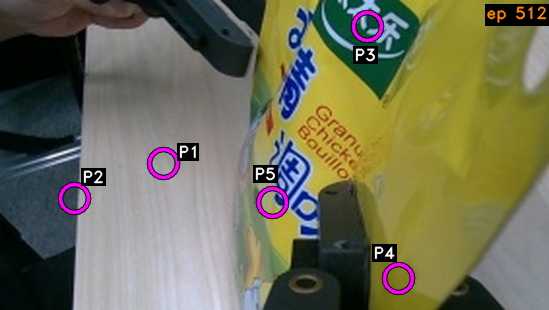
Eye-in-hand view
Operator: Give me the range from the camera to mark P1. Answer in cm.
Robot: 29.2cm
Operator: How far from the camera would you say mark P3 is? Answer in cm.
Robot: 9.7cm
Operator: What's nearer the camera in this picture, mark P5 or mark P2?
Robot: Mark P5
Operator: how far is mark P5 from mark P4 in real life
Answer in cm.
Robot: 7.8cm
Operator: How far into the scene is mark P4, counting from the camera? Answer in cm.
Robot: 6.9cm
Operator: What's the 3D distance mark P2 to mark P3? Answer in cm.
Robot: 125.6cm
